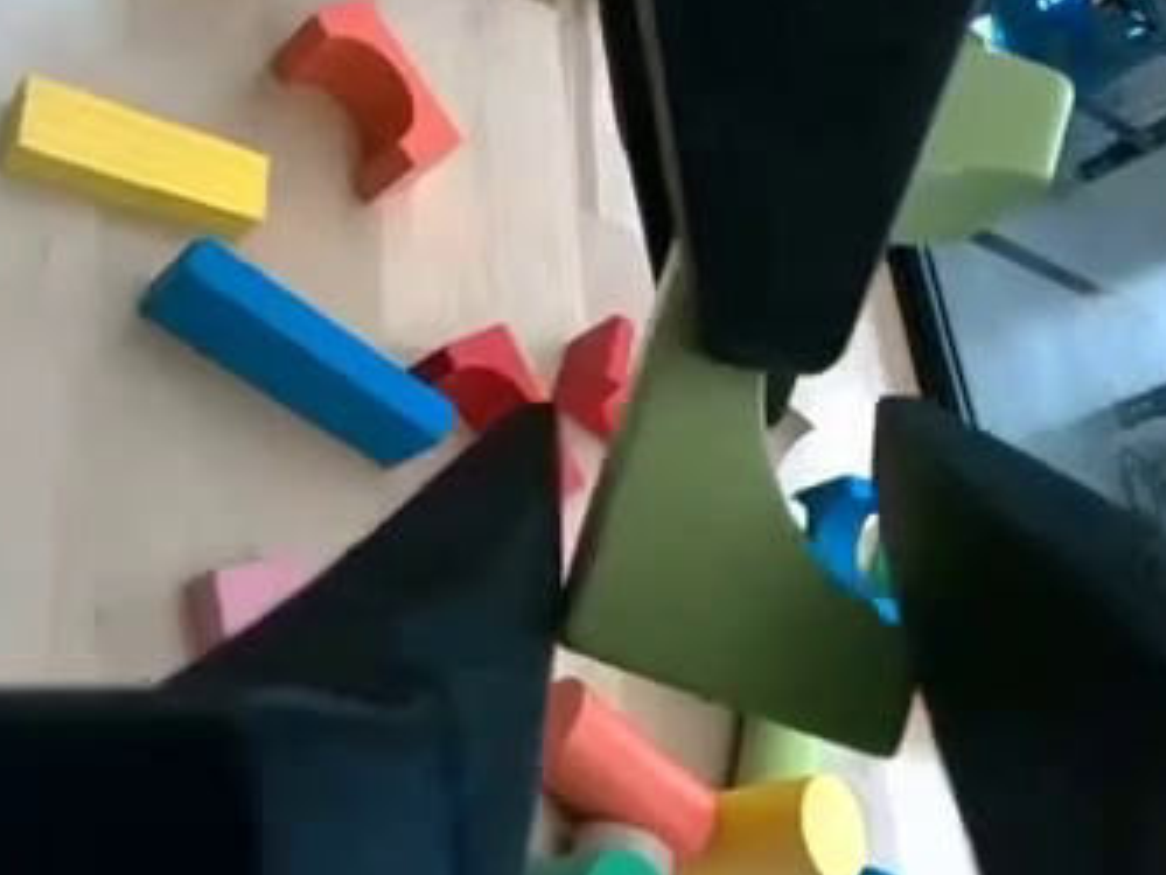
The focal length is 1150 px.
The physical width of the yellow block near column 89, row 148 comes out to 3 cm.
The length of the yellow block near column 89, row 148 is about 7 cm.
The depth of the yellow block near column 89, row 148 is 31 cm.
